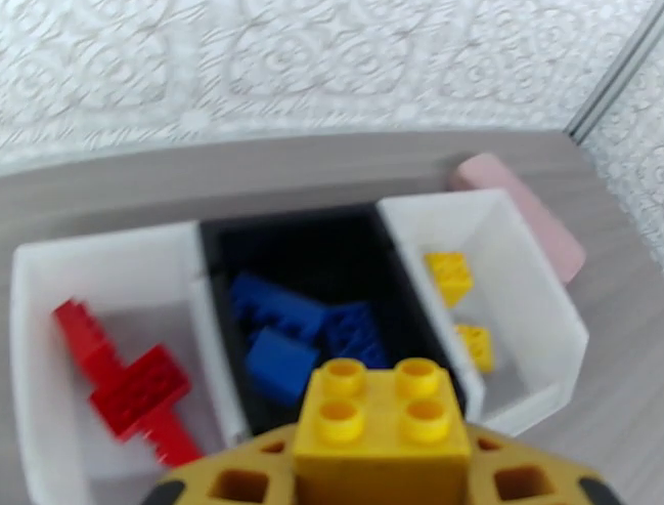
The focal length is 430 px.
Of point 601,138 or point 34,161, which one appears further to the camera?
point 601,138

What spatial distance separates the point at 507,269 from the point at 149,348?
0.279 meters

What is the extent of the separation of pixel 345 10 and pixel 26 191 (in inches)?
13.16

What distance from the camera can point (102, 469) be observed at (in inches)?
8.23

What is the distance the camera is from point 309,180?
1.273ft

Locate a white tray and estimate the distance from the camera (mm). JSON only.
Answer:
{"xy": [45, 279], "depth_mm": 214}

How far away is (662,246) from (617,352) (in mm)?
286

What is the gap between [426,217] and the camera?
308 millimetres

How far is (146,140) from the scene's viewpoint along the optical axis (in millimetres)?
385

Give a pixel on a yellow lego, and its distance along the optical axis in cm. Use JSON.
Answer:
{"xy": [383, 407], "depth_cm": 7.6}

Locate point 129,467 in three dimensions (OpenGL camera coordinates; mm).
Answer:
(-131, -135, -216)

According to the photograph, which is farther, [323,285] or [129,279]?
[323,285]

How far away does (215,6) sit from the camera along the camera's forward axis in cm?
29.5

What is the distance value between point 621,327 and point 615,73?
16.07 inches

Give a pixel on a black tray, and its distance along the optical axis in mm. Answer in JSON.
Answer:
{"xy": [280, 224], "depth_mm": 254}

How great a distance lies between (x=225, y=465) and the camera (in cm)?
6.9

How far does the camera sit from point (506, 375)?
12.64 inches

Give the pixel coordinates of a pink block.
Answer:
[529, 214]

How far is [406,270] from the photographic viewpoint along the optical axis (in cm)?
26.0

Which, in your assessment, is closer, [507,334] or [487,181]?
[507,334]

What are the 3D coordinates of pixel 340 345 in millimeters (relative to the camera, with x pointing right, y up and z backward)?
(5, -62, -283)
